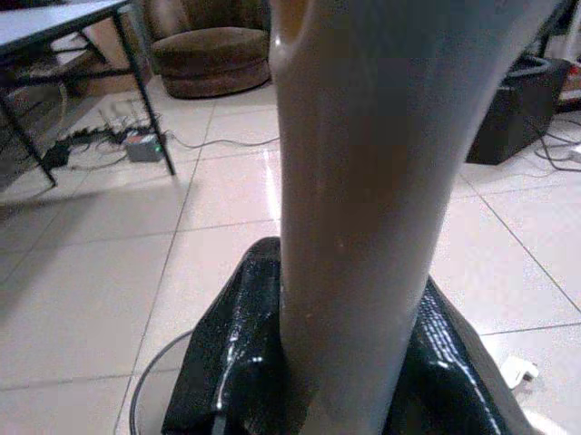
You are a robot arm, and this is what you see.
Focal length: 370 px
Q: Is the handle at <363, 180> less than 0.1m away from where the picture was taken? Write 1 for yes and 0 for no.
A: 1
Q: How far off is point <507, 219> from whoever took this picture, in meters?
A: 1.100m, roughly.
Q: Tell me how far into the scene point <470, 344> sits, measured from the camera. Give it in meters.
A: It's 0.058m away.
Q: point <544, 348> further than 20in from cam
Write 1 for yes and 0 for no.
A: 1
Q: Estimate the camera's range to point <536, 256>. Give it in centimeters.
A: About 98.1cm from the camera.
